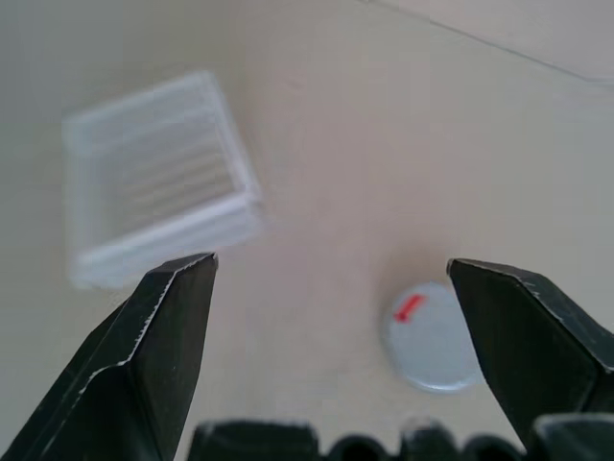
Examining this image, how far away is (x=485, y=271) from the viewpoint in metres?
0.09

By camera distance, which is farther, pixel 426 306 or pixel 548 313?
pixel 426 306

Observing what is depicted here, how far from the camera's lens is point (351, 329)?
198mm

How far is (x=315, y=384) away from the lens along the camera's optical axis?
186 millimetres

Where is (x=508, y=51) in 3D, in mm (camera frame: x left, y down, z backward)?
(-151, -132, -275)

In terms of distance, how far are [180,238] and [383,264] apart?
121 mm

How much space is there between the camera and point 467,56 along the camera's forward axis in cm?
27.9

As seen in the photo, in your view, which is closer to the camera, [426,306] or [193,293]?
[193,293]

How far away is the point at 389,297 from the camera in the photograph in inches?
8.05

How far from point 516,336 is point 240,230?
0.18m

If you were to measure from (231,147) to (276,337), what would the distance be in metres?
0.13

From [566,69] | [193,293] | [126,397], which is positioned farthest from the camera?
[566,69]

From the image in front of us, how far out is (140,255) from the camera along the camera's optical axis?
226mm

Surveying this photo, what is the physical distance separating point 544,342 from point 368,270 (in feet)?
0.48

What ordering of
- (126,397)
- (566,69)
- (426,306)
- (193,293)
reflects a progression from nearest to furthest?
(126,397) < (193,293) < (426,306) < (566,69)

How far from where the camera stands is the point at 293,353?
194 mm

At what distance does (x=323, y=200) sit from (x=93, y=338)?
0.604ft

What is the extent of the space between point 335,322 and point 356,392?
3.6 centimetres

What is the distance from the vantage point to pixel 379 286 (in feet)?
0.68

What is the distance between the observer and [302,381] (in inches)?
7.36

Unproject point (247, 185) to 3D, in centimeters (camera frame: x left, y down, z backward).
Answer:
(3.5, -2.9, -24.4)

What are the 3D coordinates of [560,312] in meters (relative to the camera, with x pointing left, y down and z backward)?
(-0.046, 0.015, -0.066)
